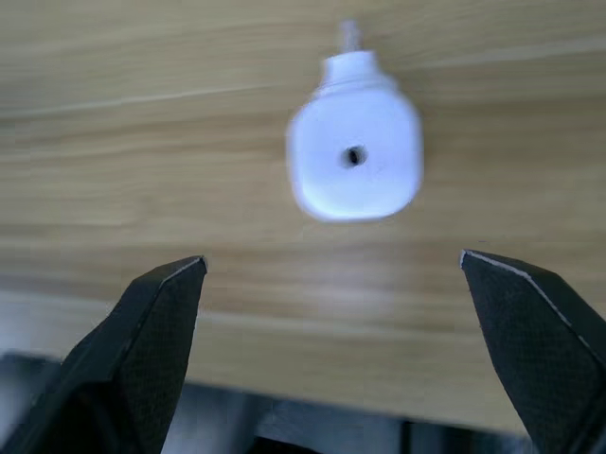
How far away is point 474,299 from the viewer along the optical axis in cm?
9.9

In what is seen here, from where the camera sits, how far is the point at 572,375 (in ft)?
0.206

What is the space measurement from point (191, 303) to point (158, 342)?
0.023 m

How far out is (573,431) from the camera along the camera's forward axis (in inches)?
2.52

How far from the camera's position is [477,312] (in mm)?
98

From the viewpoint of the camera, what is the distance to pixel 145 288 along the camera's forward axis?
0.245 feet

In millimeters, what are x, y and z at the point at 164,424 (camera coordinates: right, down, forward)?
(-28, 41, 74)

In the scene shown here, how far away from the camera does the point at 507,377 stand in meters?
0.082

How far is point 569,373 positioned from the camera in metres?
0.064

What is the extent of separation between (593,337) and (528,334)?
13 millimetres

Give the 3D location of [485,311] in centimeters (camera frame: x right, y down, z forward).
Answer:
(4.6, 2.2, 9.3)

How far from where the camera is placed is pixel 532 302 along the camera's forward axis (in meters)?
0.073

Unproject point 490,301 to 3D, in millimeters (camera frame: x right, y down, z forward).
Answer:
(46, 19, 90)

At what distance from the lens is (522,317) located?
0.076 meters

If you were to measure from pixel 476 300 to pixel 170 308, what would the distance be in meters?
0.077
